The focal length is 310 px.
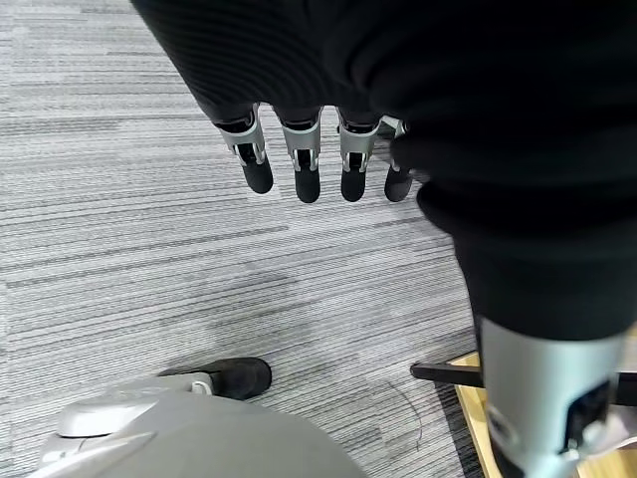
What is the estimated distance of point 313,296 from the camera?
62.2cm

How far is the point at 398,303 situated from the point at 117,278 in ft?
1.753

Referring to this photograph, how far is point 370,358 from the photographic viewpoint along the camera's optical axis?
0.618 m

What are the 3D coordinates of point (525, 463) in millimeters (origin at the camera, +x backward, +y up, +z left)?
(-79, -52, -51)

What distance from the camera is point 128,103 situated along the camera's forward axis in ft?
2.068

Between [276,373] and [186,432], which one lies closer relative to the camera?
[186,432]

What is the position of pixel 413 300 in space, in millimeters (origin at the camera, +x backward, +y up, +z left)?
(-683, -94, -194)

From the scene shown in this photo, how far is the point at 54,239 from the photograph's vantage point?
0.526 meters

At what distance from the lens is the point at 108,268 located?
0.536m

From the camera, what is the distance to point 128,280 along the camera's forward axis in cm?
54.0

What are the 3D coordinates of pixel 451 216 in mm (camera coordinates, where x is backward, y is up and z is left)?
(-65, 8, -26)

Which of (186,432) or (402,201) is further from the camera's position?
(402,201)

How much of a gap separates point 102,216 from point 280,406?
18.19 inches

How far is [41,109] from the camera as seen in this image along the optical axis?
22.82 inches

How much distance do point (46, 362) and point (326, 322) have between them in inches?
17.90

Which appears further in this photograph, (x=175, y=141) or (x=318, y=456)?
(x=175, y=141)

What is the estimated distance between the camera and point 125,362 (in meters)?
0.507

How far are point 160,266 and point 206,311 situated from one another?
11.5cm

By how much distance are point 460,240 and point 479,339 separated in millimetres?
29

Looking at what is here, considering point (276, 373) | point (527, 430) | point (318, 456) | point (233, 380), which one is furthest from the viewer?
point (276, 373)

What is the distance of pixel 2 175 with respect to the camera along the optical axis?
20.88 inches

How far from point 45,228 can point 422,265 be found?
2.378 ft

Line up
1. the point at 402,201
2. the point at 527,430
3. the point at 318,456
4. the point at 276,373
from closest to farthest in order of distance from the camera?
the point at 527,430 → the point at 318,456 → the point at 276,373 → the point at 402,201
